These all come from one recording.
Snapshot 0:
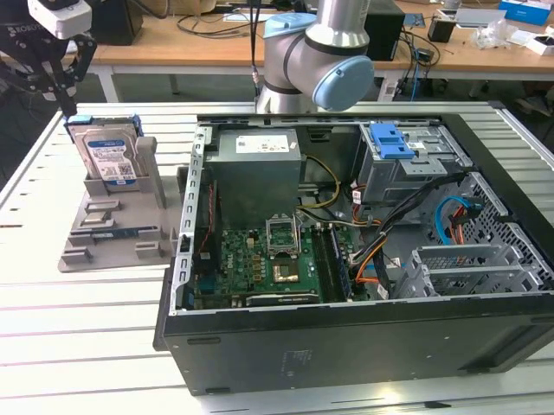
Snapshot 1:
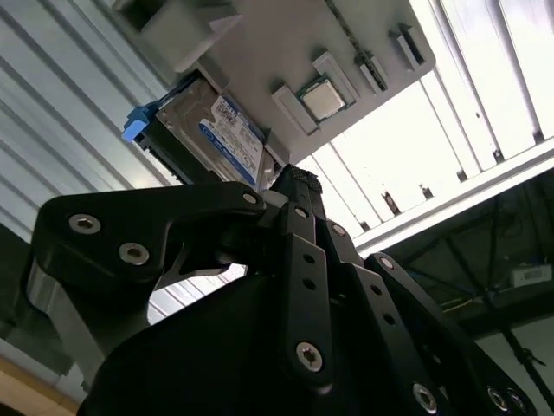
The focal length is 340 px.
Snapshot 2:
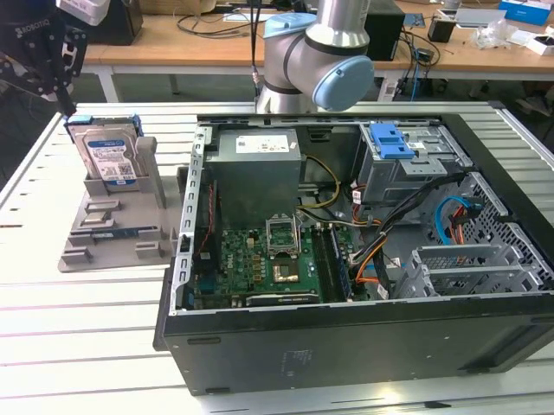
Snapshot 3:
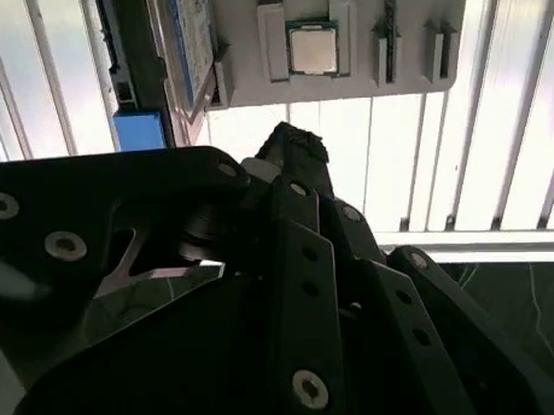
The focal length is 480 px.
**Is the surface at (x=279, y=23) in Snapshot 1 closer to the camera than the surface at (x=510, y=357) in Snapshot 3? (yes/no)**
No.

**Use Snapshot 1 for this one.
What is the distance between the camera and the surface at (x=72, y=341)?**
7.2 cm.

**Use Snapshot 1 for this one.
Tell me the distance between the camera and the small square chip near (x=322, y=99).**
32.2 cm.

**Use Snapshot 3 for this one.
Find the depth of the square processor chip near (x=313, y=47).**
32.2 cm.

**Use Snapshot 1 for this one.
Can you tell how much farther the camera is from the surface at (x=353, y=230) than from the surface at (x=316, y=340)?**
34.9 cm.

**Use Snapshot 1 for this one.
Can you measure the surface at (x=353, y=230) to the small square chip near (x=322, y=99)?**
17.1 cm.

